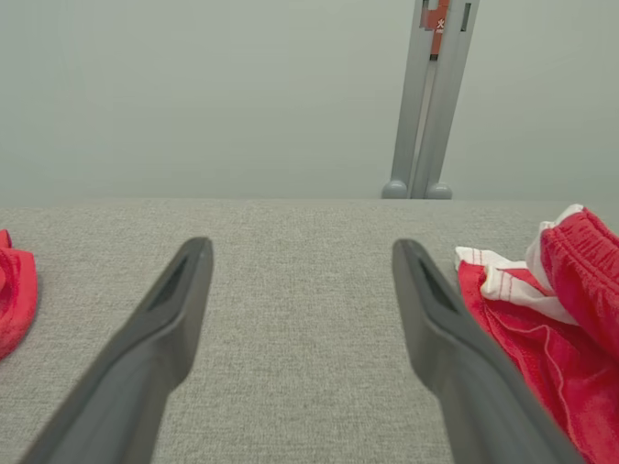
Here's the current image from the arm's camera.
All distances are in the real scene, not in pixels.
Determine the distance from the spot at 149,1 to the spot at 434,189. 48.4 cm
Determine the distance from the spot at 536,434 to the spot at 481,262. 24.2 cm
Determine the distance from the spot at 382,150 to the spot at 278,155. 15.8 cm
